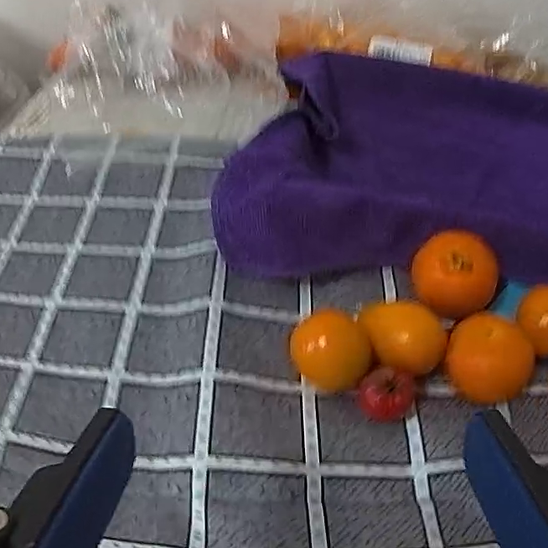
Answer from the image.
Prompt: If the orange seen at [491, 358] rolls and bumps the small red fruit seen at [384, 392], does the small red fruit seen at [384, 392] get pushed right or left as the camera sees it?
(A) left
(B) right
Response: (A) left

Prompt: Suppose the robot is aiming for the small red fruit seen at [384, 392] but is positioned above the orange seen at [491, 358] by mistake. To fix this, should it move left or right?
(A) left
(B) right
Response: (A) left

